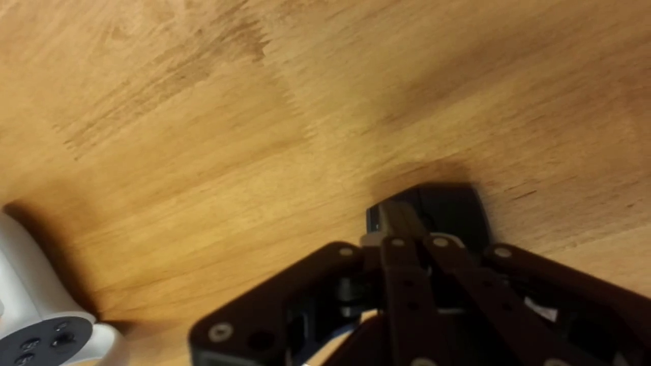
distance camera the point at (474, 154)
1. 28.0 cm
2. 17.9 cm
2.
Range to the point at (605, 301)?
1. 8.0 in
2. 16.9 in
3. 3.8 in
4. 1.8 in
3.
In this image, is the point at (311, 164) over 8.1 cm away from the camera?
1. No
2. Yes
2.
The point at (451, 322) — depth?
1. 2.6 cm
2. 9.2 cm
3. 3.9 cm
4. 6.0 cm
2.
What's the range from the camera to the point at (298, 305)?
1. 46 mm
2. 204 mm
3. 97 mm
3.
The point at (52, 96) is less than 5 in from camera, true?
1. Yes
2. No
2.
